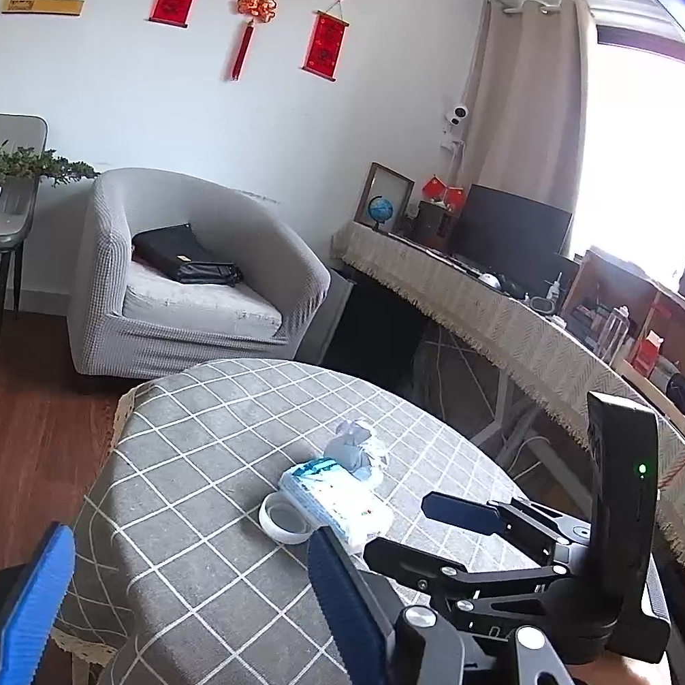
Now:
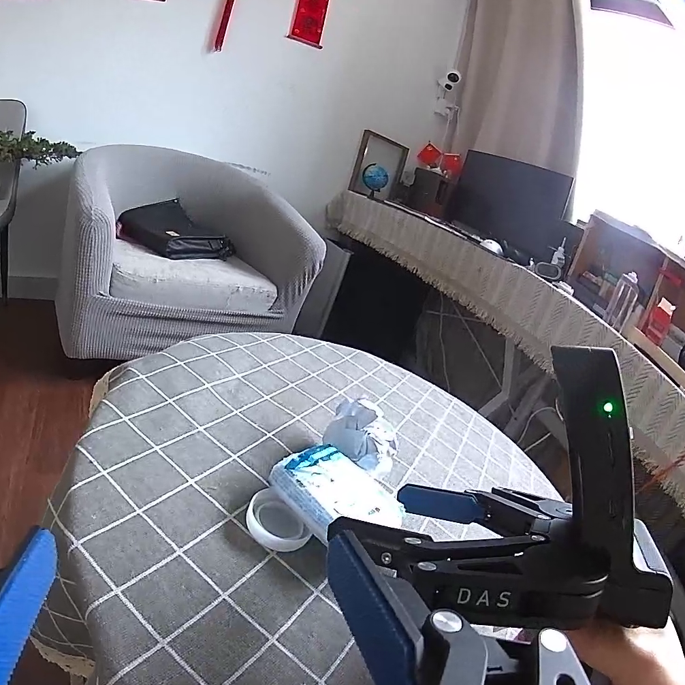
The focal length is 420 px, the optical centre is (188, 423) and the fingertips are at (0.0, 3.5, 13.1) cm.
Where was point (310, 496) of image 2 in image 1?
[313, 498]
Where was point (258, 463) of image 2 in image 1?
[268, 472]
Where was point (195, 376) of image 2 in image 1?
[214, 396]
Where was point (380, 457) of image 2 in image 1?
[372, 470]
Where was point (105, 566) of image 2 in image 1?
[144, 548]
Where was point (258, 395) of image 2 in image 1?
[268, 414]
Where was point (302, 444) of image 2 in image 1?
[306, 457]
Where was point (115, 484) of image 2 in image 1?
[149, 483]
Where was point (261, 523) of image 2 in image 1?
[272, 519]
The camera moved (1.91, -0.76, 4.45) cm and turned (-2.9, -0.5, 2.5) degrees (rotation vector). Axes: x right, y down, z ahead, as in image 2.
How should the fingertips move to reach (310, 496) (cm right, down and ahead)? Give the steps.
In image 1: (313, 498)
Lens distortion: small
With the camera's turn undone = (313, 498) rotated by (2.9, 0.5, -2.5) degrees = (319, 471)
Shift in y = 471 - 496 = -25 px
Pixels from centre = 471 - 423 = 48 px
Depth = (focal length × move down - pixels from centre × move ahead) / shift = (420 × (-0.76) - 48 × 4.45) / (-25) = (-319.2 - 213.6) / (-25) = -532.8 / (-25) = 21.3 cm
Right of the camera ≈ 6.4 cm
Down from the camera ≈ 3.9 cm
Offset = (right, down, depth) - fingertips = (6.4, 3.9, 21.3) - (0.0, 3.5, 13.1) = (6.4, 0.4, 8.2) cm
If I closed now, would that point be between the fingertips? no
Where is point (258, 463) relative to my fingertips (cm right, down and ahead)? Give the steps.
In image 1: (268, 472)
Lens distortion: small
With the camera's turn undone = (268, 472) rotated by (2.9, 0.5, -2.5) degrees = (273, 447)
Shift in y = 447 - 463 = -16 px
Pixels from centre = 447 - 423 = 24 px
Depth = (focal length × move down - pixels from centre × move ahead) / shift = (420 × (-0.76) - 24 × 4.45) / (-16) = (-319.2 - 106.8) / (-16) = -426 / (-16) = 26.6 cm
Right of the camera = (x - centre x) × depth / focal length = (258 - 188) × 26.6 / 420 = 4.4 cm
Down from the camera = (y - centre y) × depth / focal length = (463 - 423) × 26.6 / 420 = 2.5 cm
Offset = (right, down, depth) - fingertips = (4.4, 2.5, 26.6) - (0.0, 3.5, 13.1) = (4.4, -1.0, 13.5) cm
If I closed now, would that point be between the fingertips? no
